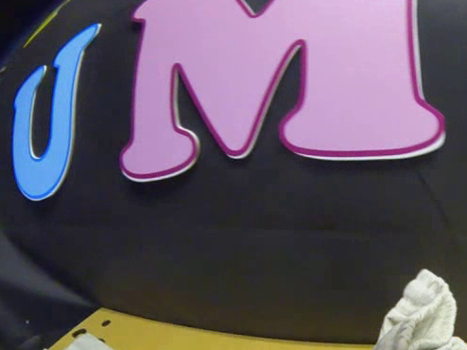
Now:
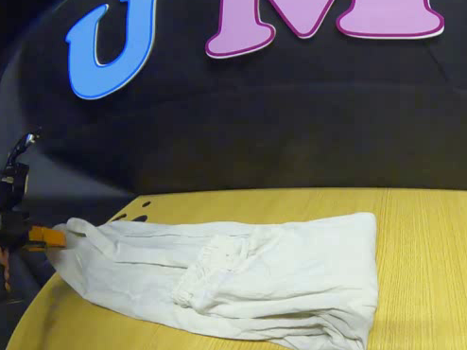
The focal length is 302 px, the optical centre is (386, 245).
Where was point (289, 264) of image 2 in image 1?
out of view
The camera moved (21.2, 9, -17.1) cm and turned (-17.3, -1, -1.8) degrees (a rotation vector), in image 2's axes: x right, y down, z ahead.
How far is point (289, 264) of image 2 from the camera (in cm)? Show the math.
Same point in image 1: out of view, so can't triangulate
Estimated depth: about 37.6 cm
